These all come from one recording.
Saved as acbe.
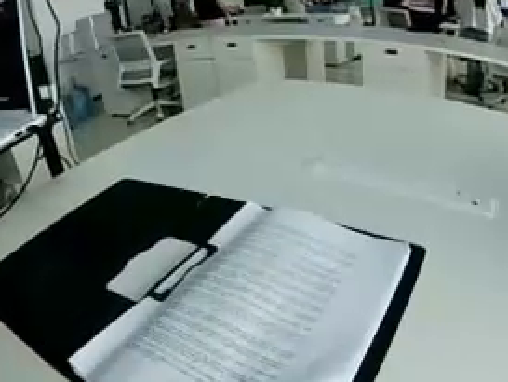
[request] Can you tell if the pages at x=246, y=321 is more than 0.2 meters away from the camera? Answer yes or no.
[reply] Yes.
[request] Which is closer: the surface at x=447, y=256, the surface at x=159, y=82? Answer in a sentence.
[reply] Between the surface at x=447, y=256 and the surface at x=159, y=82, the lens is nearest to the surface at x=447, y=256.
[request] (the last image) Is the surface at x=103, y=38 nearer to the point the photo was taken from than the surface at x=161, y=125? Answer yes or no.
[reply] No.
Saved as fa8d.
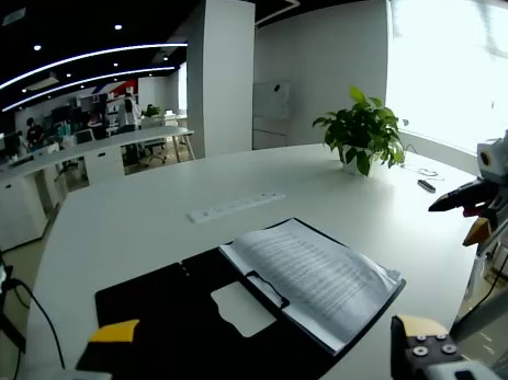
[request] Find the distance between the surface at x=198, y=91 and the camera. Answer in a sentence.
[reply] The estimated depth of the surface at x=198, y=91 from the camera is 2.70 meters.
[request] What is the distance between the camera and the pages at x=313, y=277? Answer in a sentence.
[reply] The pages at x=313, y=277 appear at a camera distance of 0.36 meters.
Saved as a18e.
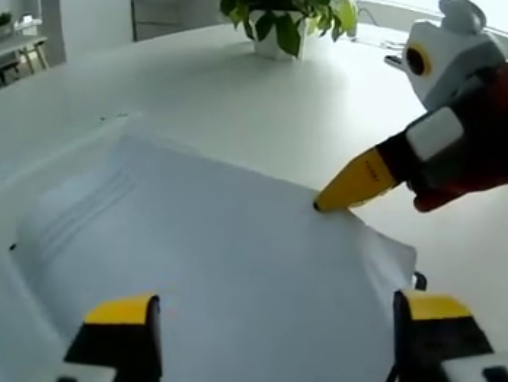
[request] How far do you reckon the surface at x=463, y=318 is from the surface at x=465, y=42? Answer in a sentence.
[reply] The distance separating the surface at x=463, y=318 and the surface at x=465, y=42 is roughly 0.18 meters.
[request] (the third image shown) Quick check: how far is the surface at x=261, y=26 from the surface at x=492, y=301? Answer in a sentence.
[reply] The distance from the surface at x=261, y=26 to the surface at x=492, y=301 is 0.67 meters.
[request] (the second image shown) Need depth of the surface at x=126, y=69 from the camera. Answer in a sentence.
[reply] Judging by eye, the surface at x=126, y=69 is 5.62 meters from the camera.
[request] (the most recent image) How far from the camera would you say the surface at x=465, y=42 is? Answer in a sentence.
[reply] The distance between the lens and the surface at x=465, y=42 is 0.15 meters.
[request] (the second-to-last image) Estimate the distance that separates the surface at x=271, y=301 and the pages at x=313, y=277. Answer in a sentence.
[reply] Measured in 3D, the distance from the surface at x=271, y=301 to the pages at x=313, y=277 is 0.09 meters.
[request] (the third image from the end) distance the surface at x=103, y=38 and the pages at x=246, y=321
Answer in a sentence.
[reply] The actual distance between the surface at x=103, y=38 and the pages at x=246, y=321 is close to 3.89 meters.
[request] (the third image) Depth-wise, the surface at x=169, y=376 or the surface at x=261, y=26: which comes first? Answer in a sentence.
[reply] Between the surface at x=169, y=376 and the surface at x=261, y=26, the one more in the foreground is the surface at x=169, y=376.
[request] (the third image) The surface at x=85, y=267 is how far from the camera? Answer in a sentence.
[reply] The distance between the lens and the surface at x=85, y=267 is 0.21 meters.
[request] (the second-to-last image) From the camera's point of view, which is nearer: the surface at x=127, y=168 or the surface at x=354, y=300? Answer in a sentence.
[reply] In the comparison between the surface at x=127, y=168 and the surface at x=354, y=300, the closer to the camera is the surface at x=354, y=300.
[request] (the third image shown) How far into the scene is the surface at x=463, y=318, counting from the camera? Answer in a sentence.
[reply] The z-distance from the camera to the surface at x=463, y=318 is 0.08 meters.
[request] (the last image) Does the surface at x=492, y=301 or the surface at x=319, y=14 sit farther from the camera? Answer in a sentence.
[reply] Given the surface at x=492, y=301 and the surface at x=319, y=14, the farther one from the lens is the surface at x=319, y=14.
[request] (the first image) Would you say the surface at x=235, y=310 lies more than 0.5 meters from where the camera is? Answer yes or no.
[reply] No.
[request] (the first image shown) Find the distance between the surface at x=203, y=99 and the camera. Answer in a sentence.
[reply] The camera sees the surface at x=203, y=99 at a depth of 3.10 meters.
